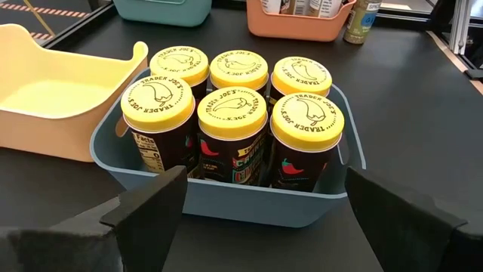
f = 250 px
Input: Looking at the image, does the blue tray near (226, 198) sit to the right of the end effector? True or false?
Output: False.
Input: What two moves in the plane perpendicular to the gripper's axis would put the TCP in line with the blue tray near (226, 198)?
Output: Left by 23 millimeters, then down by 47 millimeters.
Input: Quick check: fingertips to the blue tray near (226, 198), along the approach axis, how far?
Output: Approx. 57 millimeters.
